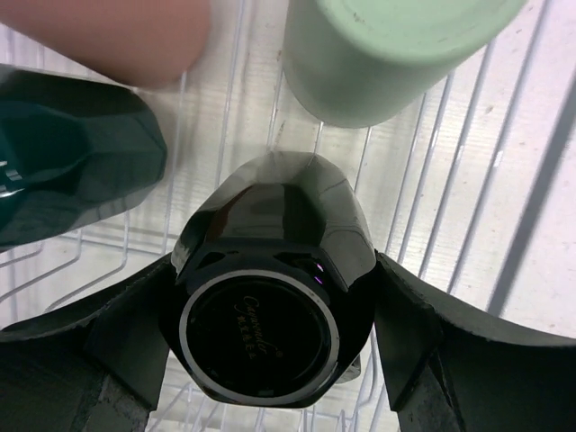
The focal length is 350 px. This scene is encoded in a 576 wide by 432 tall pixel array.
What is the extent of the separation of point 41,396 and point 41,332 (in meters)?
0.011

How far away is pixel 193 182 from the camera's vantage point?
25.4cm

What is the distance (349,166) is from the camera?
247 millimetres

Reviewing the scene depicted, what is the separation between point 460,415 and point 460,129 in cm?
21.1

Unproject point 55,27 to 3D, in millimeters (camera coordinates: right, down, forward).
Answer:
(-88, -70, 128)

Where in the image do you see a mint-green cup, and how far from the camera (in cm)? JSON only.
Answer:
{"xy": [378, 63], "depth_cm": 9.3}

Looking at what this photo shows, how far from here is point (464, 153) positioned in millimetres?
242

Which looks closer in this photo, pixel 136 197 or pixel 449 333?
pixel 449 333

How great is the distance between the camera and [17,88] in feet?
0.433

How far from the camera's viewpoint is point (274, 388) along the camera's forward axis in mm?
109

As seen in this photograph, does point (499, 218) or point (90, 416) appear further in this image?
point (499, 218)

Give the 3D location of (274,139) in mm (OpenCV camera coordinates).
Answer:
(-13, -55, 244)

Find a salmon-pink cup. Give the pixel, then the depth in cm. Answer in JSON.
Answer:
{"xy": [117, 36], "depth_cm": 14.9}

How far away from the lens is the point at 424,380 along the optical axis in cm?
8.6

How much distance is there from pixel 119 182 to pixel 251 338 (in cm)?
11.8

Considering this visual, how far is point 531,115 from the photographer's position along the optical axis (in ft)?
0.771

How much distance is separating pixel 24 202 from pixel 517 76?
0.281 metres

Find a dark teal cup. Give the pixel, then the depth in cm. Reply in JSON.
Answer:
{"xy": [72, 153], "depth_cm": 14.3}

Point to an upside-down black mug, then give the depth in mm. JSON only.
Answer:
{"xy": [261, 333], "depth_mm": 107}

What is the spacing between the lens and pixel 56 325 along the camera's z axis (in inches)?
2.87

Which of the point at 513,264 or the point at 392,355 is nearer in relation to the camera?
the point at 392,355
